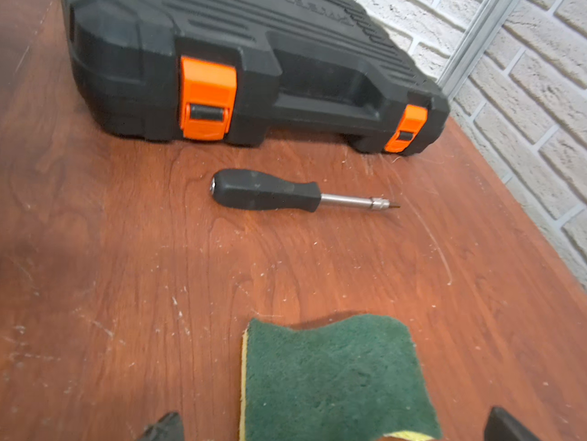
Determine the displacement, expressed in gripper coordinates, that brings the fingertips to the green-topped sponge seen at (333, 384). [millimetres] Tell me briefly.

Go 2 millimetres left, 49 millimetres down and 54 millimetres forward.

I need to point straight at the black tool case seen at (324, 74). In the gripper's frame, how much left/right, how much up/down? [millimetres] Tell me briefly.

Move the gripper 13 millimetres left and 94 millimetres up.

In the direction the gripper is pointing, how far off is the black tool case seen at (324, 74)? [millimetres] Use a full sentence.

Along the gripper's pointing direction, the black tool case seen at (324, 74) lies ahead of the fingertips by 274 millimetres.

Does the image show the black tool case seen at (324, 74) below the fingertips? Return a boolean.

False.

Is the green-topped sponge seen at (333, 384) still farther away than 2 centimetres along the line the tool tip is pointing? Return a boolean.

true

